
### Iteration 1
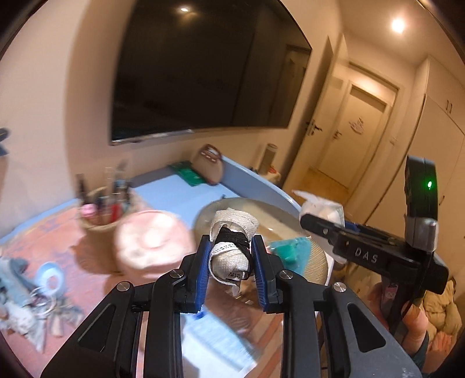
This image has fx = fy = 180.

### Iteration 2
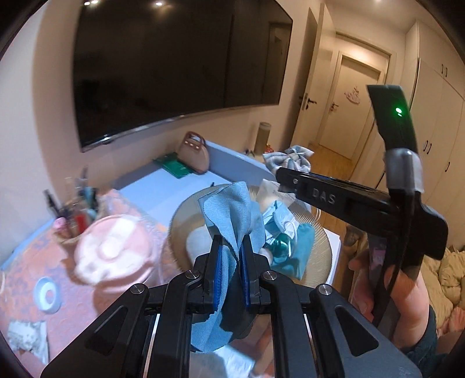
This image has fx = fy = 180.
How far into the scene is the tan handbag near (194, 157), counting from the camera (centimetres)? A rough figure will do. 50 centimetres.
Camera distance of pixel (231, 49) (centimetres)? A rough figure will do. 41 centimetres.
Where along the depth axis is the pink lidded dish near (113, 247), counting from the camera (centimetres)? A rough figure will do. 13 centimetres.
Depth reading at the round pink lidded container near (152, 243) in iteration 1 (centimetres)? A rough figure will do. 16 centimetres.
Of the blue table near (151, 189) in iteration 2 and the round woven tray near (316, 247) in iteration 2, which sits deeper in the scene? The blue table.
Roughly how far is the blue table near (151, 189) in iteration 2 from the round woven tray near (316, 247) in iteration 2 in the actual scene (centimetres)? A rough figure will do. 41 centimetres.
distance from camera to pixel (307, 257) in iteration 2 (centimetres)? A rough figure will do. 27 centimetres.
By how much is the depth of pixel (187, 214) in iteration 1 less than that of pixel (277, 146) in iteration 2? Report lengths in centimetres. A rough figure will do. 126 centimetres.
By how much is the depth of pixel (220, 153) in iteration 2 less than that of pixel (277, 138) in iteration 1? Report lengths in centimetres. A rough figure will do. 78 centimetres.
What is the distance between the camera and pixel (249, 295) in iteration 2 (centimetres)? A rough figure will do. 7 centimetres.
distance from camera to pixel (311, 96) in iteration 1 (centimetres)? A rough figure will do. 143 centimetres.
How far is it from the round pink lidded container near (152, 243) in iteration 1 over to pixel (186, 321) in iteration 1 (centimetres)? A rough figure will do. 11 centimetres.
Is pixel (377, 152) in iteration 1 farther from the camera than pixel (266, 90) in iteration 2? Yep.
